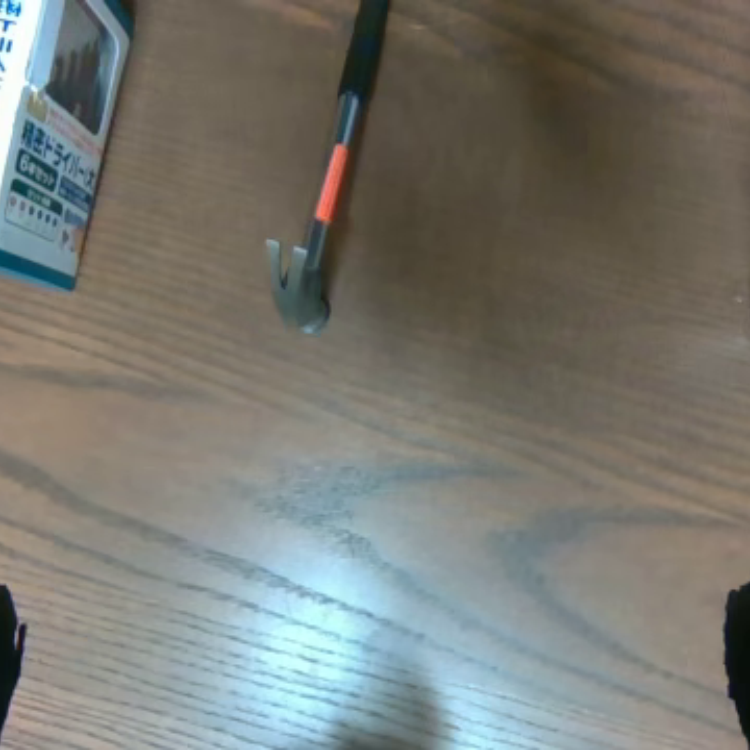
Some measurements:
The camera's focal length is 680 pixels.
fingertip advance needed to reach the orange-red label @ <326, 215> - 0.209 meters.
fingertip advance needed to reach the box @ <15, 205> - 0.184 meters.
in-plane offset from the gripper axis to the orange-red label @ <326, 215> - Left by 0.027 meters / up by 0.009 meters.
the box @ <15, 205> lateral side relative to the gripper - Left.
